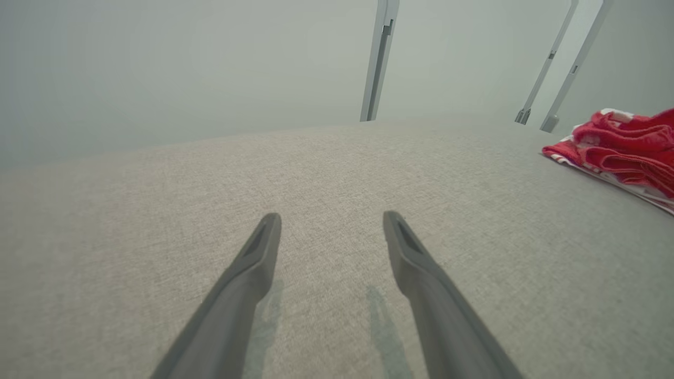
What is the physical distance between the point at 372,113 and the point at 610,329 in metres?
0.752

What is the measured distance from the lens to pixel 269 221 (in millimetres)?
94

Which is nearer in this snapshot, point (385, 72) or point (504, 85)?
point (385, 72)

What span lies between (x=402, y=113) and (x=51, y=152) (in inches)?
34.43

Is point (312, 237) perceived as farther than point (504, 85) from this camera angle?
No

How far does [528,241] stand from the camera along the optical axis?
0.175 metres

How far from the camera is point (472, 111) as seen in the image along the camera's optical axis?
3.512 ft

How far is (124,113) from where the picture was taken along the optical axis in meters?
0.473

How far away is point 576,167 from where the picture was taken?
30.1 cm

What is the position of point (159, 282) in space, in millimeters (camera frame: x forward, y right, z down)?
(120, -85, 39)

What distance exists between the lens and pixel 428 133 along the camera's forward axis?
0.351 m

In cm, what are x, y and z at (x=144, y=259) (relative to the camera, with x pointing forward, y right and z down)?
(13.0, -10.0, 3.0)

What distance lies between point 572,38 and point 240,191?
62.87 inches

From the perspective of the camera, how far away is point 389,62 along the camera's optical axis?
731mm

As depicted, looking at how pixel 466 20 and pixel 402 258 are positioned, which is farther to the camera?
pixel 466 20

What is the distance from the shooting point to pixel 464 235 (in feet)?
0.564

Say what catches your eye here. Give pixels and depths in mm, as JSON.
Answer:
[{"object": "garment", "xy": [627, 150], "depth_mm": 273}]

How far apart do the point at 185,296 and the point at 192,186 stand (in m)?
0.100
